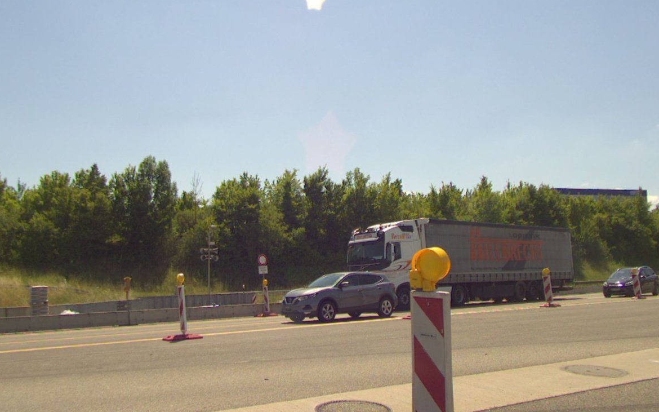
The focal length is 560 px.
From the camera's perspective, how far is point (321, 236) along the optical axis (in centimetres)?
5638

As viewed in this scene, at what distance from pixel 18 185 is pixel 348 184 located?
110 feet

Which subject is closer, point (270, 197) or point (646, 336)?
point (646, 336)

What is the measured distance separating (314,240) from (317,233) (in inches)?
51.5

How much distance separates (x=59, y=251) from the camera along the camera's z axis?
45.7 m

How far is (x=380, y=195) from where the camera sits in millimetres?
57451

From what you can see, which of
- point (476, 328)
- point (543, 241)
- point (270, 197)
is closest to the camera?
point (476, 328)

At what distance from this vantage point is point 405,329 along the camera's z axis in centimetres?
1363

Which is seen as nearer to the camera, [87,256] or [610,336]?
[610,336]

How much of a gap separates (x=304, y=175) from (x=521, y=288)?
3048 centimetres

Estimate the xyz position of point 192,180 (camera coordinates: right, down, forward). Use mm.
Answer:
(-13359, -2447, 53693)

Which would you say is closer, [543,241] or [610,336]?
[610,336]

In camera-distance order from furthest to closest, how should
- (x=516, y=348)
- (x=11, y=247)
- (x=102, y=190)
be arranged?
(x=102, y=190), (x=11, y=247), (x=516, y=348)

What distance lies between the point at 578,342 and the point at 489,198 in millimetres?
53771

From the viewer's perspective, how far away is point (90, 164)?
166 ft

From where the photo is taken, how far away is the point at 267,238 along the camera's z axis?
52264 mm

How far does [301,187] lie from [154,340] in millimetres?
45707

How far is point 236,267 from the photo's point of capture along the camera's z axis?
5145cm

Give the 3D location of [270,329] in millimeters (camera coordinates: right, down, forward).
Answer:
(-1556, 3159, 14553)

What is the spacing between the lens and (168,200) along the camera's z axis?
2010 inches

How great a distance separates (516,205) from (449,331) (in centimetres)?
5596

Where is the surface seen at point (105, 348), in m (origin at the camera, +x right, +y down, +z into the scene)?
(-4.67, 2.84, 11.10)

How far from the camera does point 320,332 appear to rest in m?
13.5
